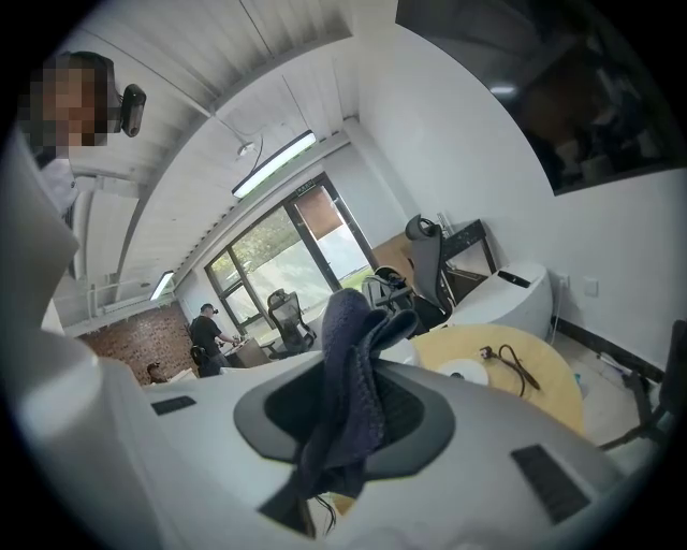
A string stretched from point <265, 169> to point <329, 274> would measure 1.86 m.
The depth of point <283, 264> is 2.89 m.
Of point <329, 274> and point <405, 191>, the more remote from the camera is point <329, 274>.
